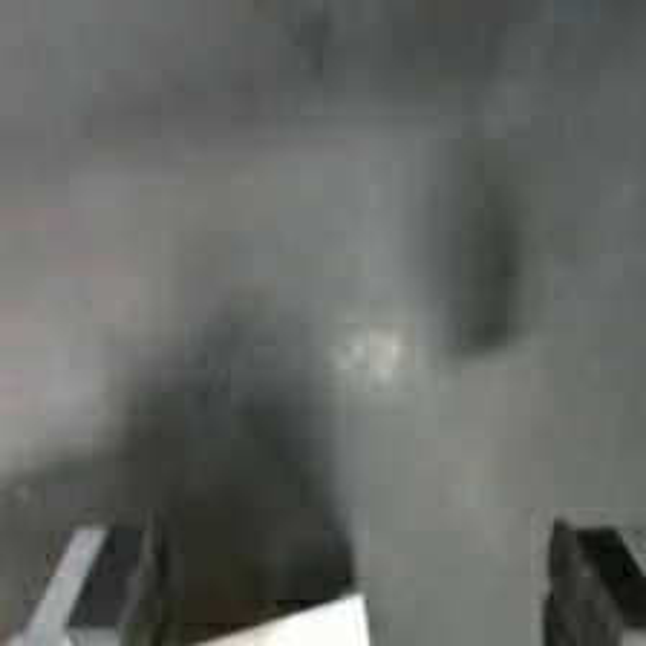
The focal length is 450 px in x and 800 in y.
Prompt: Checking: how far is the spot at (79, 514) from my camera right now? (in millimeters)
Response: Depth: 96 mm.

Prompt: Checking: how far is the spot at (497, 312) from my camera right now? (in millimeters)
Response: Depth: 96 mm.

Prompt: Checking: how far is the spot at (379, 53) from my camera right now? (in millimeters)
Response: Depth: 78 mm.

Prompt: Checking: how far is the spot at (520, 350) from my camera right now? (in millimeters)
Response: Depth: 100 mm.

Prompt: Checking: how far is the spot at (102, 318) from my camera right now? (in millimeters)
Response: Depth: 85 mm.

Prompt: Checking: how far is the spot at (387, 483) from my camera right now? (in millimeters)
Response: Depth: 105 mm.

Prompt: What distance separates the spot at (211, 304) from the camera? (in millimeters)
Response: Estimated at 87 mm.

